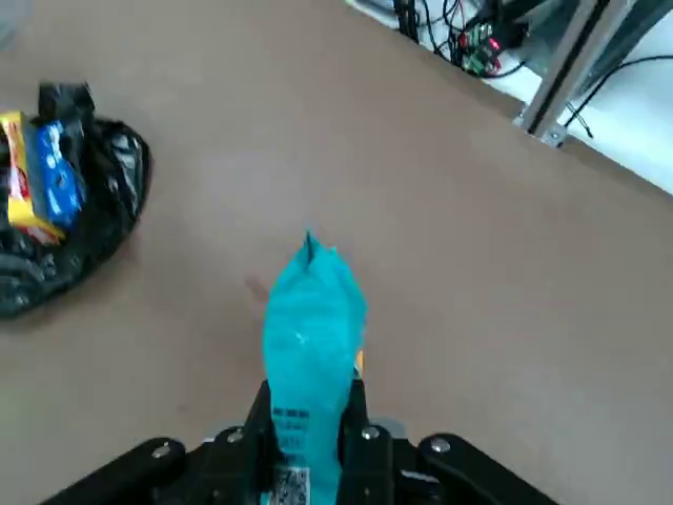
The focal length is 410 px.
<question>Could you estimate how far the point at (517, 35) is from the camera? Give it in centimetres.</question>
<answer>65 centimeters.</answer>
<question>Please compute the straight-line distance between the point at (517, 35) and the point at (595, 283). Give it in centimetres.</question>
<answer>41 centimeters.</answer>
<question>Report the depth value at the point at (386, 68). Give it in centimetres.</question>
<answer>68 centimeters.</answer>
<question>What distance is the point at (301, 336) from the camera at? Give it in centimetres.</question>
<answer>12 centimeters.</answer>
<question>What depth does the camera see the point at (73, 215) at? Give it in centimetres.</question>
<answer>62 centimeters.</answer>
<question>Where along the depth axis is the point at (140, 255), counting from the camera? Give it in centimetres.</question>
<answer>67 centimeters.</answer>
<question>Which is closer to where the photo was taken from, the point at (595, 283) or the point at (311, 83)?</question>
<answer>The point at (595, 283).</answer>
